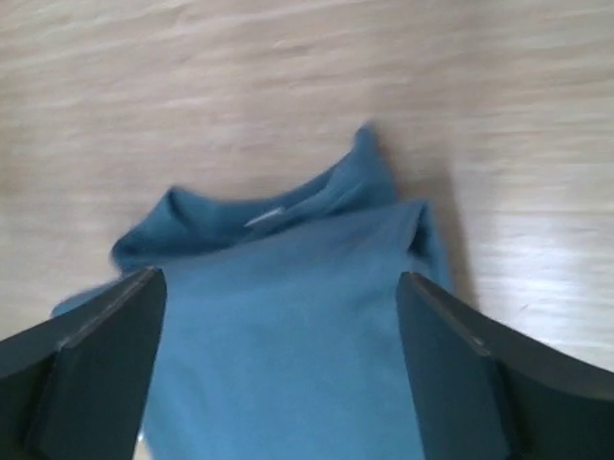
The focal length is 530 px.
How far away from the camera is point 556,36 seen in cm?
23.0

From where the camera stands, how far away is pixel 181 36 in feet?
1.045

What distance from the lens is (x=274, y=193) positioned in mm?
316

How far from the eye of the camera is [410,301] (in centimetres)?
13.4

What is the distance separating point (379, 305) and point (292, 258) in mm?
50

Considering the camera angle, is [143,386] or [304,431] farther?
[304,431]

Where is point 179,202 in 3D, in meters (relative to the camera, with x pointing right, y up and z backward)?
(-0.085, 0.018, -0.348)

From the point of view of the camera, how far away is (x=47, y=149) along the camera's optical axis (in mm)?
401

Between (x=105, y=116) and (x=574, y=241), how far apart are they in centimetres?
30.2

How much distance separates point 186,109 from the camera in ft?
1.083

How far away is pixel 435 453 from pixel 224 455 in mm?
261

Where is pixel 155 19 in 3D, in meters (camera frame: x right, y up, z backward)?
(-0.095, 0.132, -0.323)

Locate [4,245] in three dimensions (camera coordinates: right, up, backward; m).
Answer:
(-0.271, -0.014, -0.460)

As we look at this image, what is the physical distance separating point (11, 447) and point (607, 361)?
0.264 metres

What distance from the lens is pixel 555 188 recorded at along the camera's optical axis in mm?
246

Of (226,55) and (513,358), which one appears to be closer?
(513,358)

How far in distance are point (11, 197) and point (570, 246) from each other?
421mm

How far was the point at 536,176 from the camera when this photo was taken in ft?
0.814

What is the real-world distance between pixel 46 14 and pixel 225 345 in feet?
0.882

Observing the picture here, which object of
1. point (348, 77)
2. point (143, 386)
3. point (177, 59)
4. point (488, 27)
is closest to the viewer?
point (143, 386)

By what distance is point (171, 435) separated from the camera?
13.97 inches

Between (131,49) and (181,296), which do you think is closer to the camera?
(181,296)

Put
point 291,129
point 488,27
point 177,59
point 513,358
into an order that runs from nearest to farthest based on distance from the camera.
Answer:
1. point 513,358
2. point 488,27
3. point 291,129
4. point 177,59
